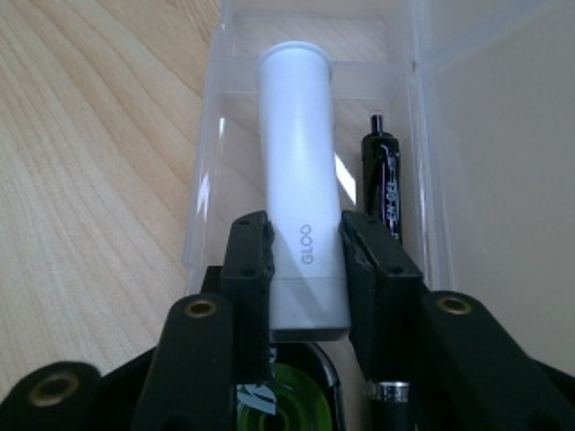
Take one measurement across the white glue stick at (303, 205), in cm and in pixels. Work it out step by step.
Physical size ≈ 7.0 cm
Endpoints: (295, 41), (310, 339)
Size in pixels = √((310 − 295)² + (339 − 41)²) = 298 px
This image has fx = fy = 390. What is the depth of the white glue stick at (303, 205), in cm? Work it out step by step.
Depth = focal length × physical size ÷ size in pixels = 390 × 7.0 ÷ 298 = 9.2 cm
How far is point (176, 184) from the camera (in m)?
0.142
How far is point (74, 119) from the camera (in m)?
0.151
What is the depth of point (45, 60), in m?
0.160
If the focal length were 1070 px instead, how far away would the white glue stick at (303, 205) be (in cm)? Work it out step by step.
Depth = focal length × physical size ÷ size in pixels = 1070 × 7.0 ÷ 298 = 25.1 cm
